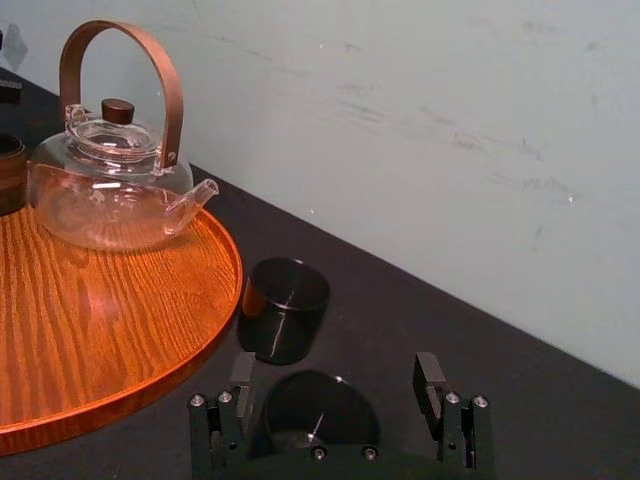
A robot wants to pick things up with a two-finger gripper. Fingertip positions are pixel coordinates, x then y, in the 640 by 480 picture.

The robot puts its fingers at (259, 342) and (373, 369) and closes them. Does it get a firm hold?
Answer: No

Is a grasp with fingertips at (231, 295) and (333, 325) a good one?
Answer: Yes

